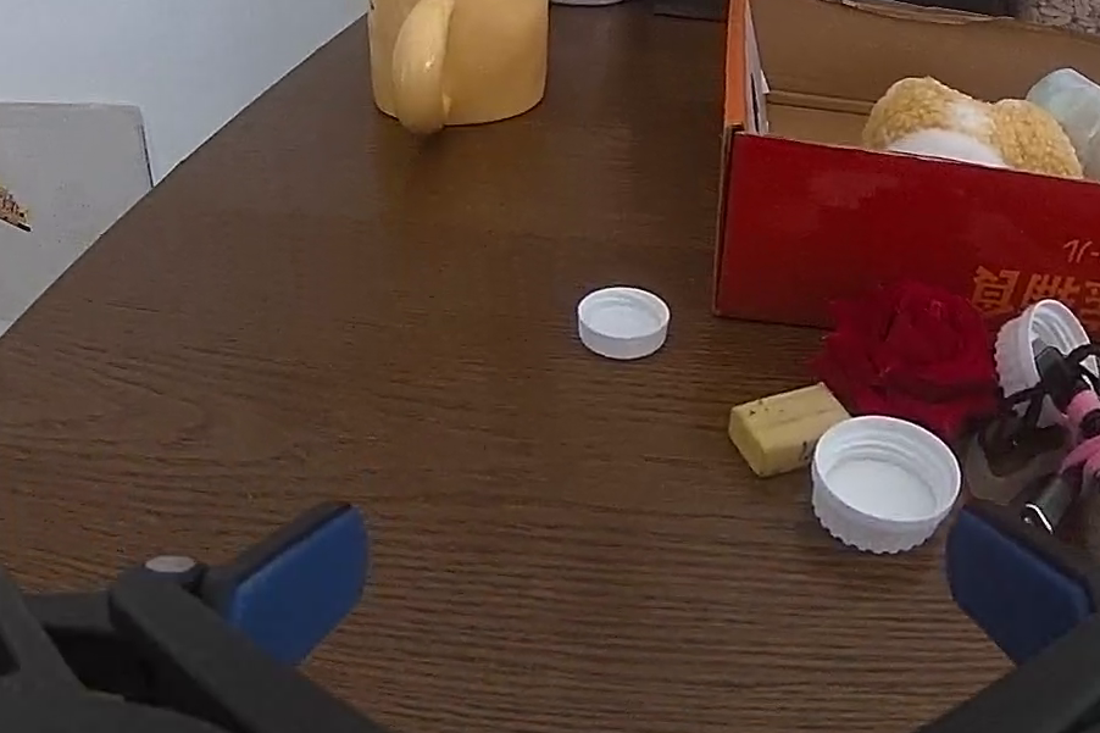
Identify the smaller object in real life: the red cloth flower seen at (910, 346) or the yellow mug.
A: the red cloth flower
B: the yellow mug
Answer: A
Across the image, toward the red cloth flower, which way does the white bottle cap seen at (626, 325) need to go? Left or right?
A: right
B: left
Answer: A
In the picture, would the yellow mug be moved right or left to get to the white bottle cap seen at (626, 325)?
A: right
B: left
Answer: A
